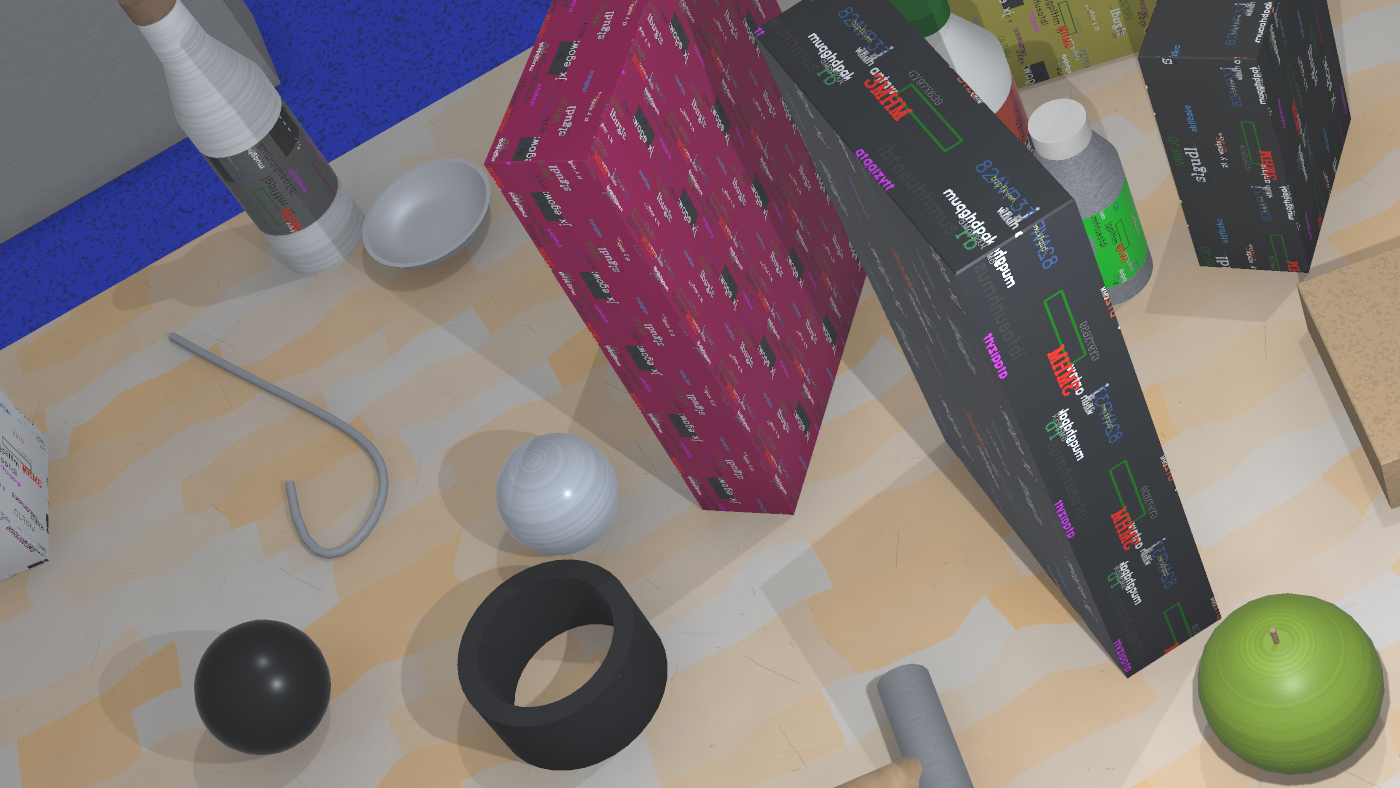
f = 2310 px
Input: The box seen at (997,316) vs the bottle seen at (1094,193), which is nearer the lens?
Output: the box
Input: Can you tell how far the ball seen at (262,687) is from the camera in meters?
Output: approx. 1.21 metres
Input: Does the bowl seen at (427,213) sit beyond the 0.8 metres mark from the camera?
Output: yep
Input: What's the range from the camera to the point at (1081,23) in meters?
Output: approx. 1.33 metres
